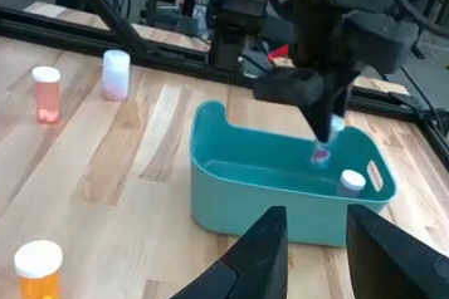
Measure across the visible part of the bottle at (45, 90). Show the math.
Real span ≈ 6.4 cm
Opposite edges: (45, 67), (45, 123)
Span in pixels = 123 − 67 = 56 px
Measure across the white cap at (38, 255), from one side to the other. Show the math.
Real span ≈ 2.5 cm
Opposite edges: (38, 240), (38, 278)
Span in pixels = 278 − 240 = 38 px
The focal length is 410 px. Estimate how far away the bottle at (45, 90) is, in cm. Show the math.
Distance = focal length × real span ÷ span in pixels = 410 × 6.4 ÷ 56 = 46.9 cm
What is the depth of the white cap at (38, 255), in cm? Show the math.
Distance = focal length × real span ÷ span in pixels = 410 × 2.5 ÷ 38 = 27.0 cm
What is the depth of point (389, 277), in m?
0.081
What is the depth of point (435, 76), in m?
3.785
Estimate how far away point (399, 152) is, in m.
0.626
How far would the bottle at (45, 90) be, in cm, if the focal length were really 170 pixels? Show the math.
Distance = focal length × real span ÷ span in pixels = 170 × 6.4 ÷ 56 = 19.4 cm
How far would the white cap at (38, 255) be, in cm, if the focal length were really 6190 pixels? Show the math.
Distance = focal length × real span ÷ span in pixels = 6190 × 2.5 ÷ 38 = 407.2 cm
